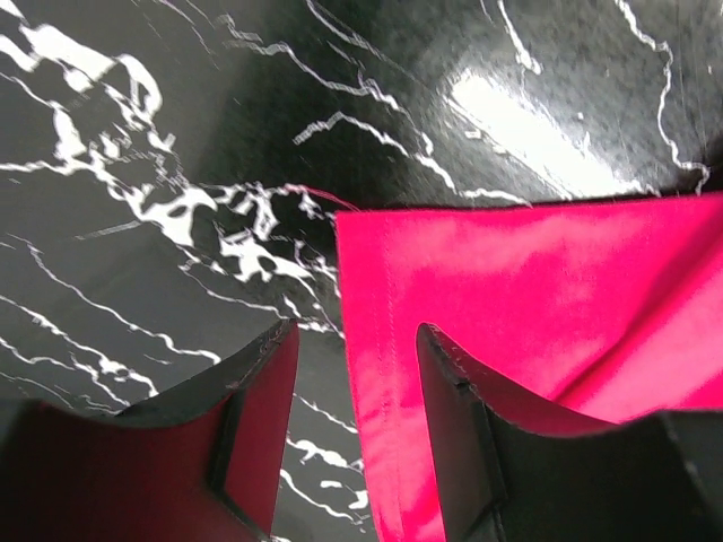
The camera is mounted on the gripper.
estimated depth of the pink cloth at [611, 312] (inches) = 7.1
